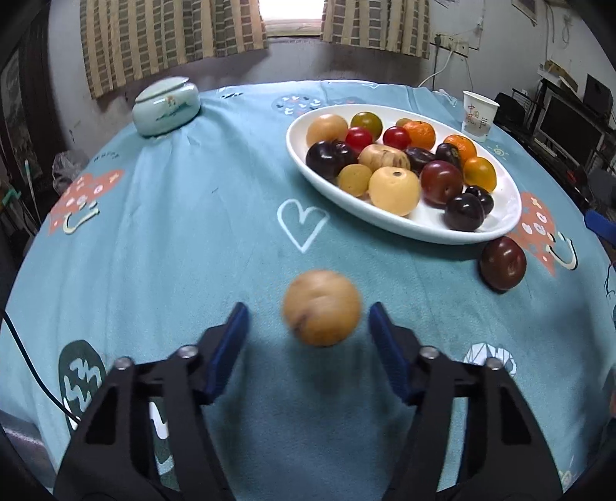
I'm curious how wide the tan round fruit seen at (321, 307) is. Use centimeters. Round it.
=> Just about 4cm.
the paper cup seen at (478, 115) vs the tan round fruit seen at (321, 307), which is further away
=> The paper cup.
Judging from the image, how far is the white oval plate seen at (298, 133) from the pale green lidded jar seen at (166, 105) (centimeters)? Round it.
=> 26cm or so.
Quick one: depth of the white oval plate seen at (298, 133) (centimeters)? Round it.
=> Around 22cm.
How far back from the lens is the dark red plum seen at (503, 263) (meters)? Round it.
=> Around 0.12m.
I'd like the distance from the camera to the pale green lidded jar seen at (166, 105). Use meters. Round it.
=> 0.29m from the camera.
